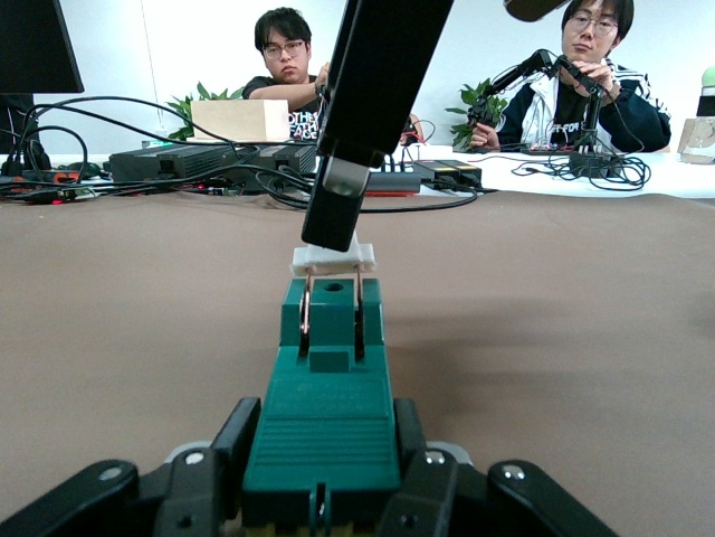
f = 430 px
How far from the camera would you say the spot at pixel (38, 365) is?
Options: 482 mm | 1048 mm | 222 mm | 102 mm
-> 222 mm
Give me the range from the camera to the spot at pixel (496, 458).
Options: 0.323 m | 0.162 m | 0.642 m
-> 0.162 m
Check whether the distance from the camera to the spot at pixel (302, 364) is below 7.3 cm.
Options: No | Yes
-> No
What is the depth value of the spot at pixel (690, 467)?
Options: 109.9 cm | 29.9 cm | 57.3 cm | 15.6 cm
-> 15.6 cm
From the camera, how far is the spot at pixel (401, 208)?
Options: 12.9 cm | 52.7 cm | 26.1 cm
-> 52.7 cm
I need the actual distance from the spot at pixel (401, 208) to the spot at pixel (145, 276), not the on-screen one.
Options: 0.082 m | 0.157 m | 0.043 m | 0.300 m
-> 0.300 m
